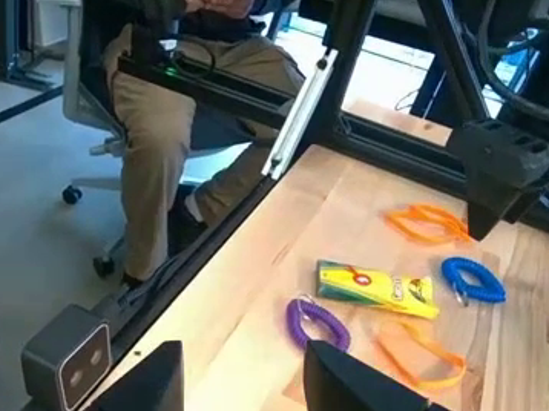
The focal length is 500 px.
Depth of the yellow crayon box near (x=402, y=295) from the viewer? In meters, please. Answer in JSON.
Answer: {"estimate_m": 0.394}
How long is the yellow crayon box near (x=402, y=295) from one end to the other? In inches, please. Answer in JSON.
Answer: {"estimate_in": 3.7}
